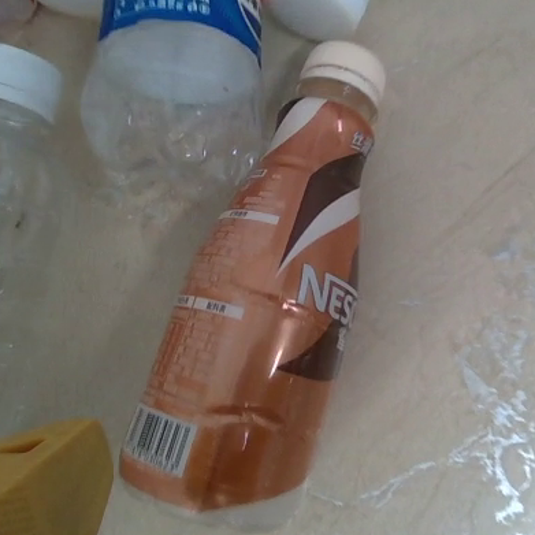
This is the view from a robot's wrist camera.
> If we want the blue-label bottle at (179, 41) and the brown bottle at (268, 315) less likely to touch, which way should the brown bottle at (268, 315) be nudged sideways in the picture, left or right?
Right.
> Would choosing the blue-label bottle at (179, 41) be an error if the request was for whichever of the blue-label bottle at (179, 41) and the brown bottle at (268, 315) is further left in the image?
No.
